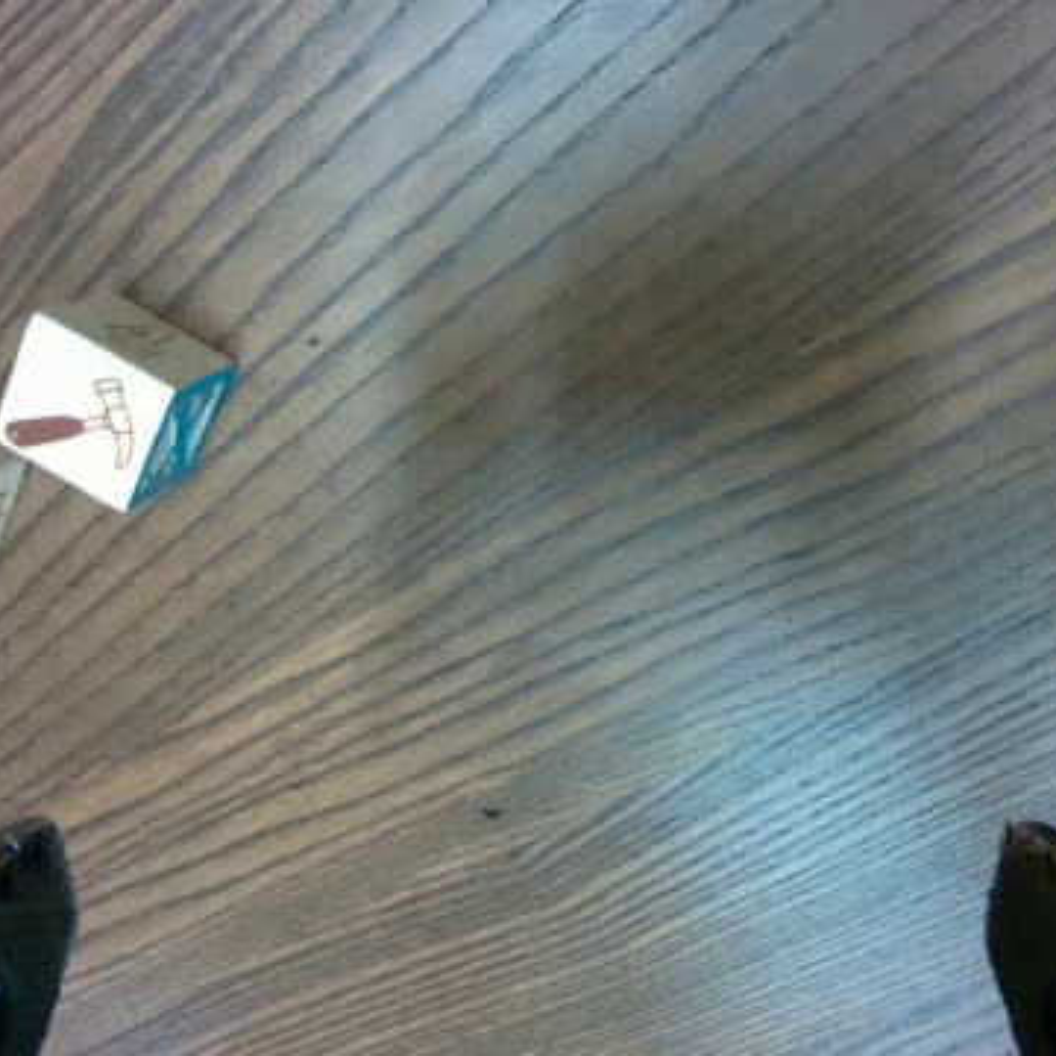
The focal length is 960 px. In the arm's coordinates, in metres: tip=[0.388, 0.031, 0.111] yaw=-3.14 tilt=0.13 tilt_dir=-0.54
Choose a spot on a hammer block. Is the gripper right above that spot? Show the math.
Hammer block: at (118, 385)
Spot straight below the gripper: (590, 494)
Gap right in the picture ≈ -0.088 m
Gap up in the picture ≈ 0.027 m
Picture right, in the arm's axes = (cos(yaw), sin(yaw)) = (cos(-3.14), sin(-3.14)) = (-1.000, -0.002)
Picture up, in the arm's axes = (-sin(yaw), cos(yaw)) = (0.002, -1.000)
Move = gap right × picture right + gap up × picture up = -0.088 × (-1.000, -0.002) + 0.027 × (0.002, -1.000) = (0.088, -0.027) m
New position = tip + move = (0.388, 0.031) + (0.088, -0.027) = (0.476, 0.004) m
Distance to move = √(0.088² + (-0.027)²) = 0.092 m
Lined up (within 0.02 m)? 0.092 ≥ 0.02, so no
